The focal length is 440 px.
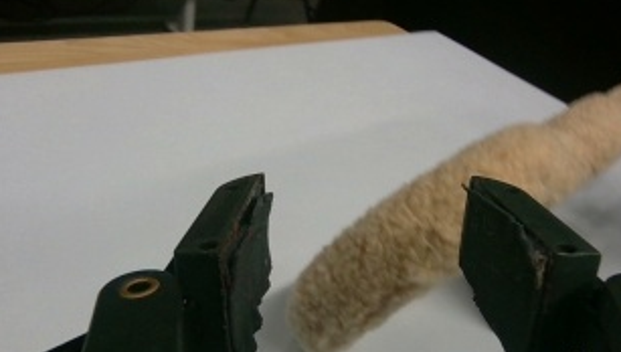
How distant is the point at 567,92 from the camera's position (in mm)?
664

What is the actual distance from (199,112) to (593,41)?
588mm

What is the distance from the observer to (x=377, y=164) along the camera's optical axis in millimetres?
347

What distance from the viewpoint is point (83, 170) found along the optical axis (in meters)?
0.268

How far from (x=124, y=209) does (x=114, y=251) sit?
0.103 ft

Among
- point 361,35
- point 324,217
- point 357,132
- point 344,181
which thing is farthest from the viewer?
point 361,35

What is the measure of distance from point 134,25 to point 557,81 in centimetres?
162.3

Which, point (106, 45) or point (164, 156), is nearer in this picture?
point (164, 156)

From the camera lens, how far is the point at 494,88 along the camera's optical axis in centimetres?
55.1

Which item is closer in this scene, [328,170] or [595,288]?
[595,288]

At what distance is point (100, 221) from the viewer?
0.240m

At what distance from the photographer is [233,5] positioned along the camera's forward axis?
83.26 inches

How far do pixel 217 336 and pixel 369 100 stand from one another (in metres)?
0.383

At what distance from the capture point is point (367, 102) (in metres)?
0.433

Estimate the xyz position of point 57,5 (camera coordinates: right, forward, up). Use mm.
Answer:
(-989, 1776, 668)

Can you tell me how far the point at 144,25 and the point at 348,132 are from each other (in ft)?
5.559

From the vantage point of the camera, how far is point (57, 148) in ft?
0.913

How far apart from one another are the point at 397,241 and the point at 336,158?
183 mm

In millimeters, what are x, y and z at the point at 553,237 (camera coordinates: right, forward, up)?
(42, 74, -11)

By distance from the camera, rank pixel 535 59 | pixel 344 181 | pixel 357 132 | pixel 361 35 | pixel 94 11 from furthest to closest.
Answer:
1. pixel 94 11
2. pixel 535 59
3. pixel 361 35
4. pixel 357 132
5. pixel 344 181

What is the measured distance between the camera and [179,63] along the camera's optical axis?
403 mm

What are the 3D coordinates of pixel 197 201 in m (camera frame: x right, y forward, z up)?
(-0.069, 0.270, -0.016)

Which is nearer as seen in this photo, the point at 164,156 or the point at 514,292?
the point at 514,292
